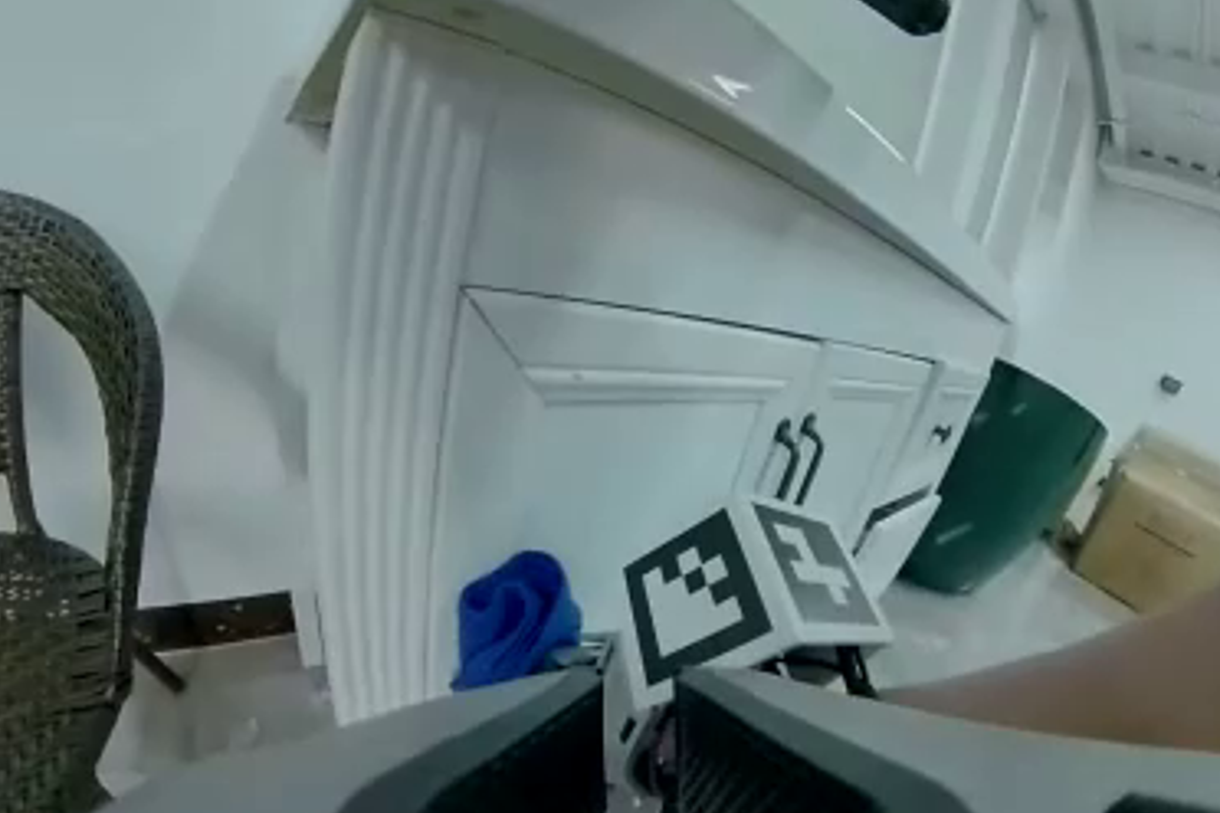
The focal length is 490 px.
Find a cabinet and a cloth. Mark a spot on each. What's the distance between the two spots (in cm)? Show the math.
Cabinet: pixel (555, 424), depth ≈ 25.3 cm
Cloth: pixel (513, 614), depth ≈ 25.2 cm
Offset across the image ≈ 10.5 cm
Depth offset = 25.3 - 25.2 = 0.1 cm
Straight-line distance = √(offset across the image² + depth offset²) = √(10.5² + 0.1²) = 10.5 cm
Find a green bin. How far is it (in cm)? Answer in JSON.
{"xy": [1018, 467], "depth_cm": 102.3}
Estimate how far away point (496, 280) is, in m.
0.198
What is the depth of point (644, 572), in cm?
18.9
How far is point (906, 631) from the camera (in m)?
1.128
